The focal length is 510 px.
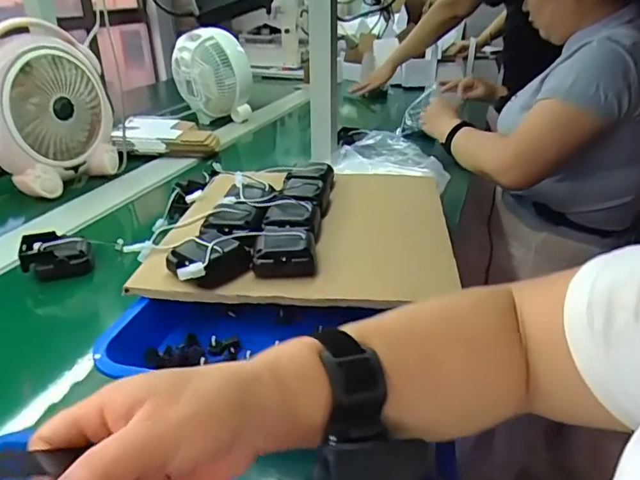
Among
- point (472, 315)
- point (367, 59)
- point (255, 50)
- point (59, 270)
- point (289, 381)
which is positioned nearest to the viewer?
point (289, 381)

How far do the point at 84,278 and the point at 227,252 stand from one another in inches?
10.45

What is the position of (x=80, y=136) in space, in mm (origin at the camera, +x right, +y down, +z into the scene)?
(-476, -207, 1010)

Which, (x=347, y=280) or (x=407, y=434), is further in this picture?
(x=347, y=280)

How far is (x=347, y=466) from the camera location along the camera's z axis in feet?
0.872

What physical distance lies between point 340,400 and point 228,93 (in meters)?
1.208

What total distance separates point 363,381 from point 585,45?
0.798 metres

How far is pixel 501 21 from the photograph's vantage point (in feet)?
5.325

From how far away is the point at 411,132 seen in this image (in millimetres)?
1199

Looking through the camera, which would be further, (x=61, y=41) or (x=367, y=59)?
(x=367, y=59)

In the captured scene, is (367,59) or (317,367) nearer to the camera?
(317,367)

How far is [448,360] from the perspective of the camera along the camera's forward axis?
1.037ft

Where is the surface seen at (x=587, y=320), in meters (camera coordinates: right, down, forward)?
(0.148, 0.045, 0.281)

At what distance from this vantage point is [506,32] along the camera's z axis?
65.03 inches

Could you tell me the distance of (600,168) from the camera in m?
0.899

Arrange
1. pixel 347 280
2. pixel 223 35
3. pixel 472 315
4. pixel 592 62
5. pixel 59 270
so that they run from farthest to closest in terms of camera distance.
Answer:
pixel 223 35 > pixel 347 280 > pixel 592 62 > pixel 59 270 > pixel 472 315

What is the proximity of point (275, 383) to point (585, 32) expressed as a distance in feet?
2.878

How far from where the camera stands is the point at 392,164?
3.148ft

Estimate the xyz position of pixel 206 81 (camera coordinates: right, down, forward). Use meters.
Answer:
(-0.295, -0.411, 1.317)

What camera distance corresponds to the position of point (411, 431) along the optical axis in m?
0.312

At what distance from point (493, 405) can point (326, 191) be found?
39.4 cm

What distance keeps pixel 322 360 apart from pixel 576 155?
77.8 cm

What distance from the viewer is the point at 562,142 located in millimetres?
871
